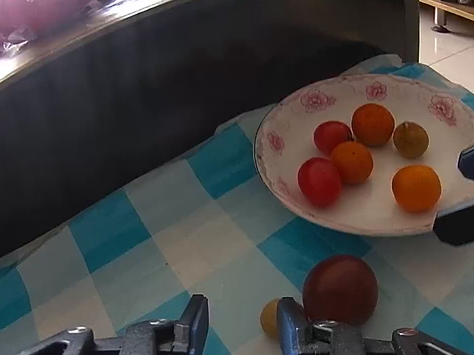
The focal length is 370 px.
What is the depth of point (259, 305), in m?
0.217
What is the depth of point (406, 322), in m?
0.188
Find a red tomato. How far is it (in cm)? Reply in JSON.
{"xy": [320, 181], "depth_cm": 23.2}
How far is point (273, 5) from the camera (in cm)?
26.7
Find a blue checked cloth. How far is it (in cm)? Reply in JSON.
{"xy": [197, 224], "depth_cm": 26.8}
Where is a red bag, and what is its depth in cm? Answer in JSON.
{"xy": [28, 9], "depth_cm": 22.6}
